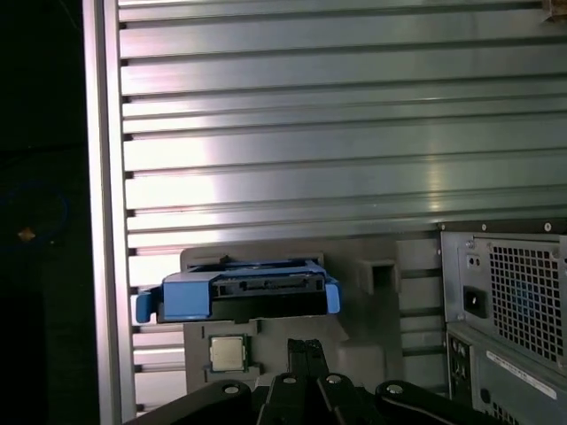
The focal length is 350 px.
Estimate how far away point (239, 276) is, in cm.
22.9
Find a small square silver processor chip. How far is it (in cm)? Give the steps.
Location: (227, 349)
Edge pixels: (210, 354), (245, 354)
Size in pixels = 245 - 210 = 35 px
True size ~ 3.4 cm
Distance = focal length * true size / size in pixels = 350 * 3.4 / 35 = 34.0 cm
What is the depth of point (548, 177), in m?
0.366
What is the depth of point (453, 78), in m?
0.367
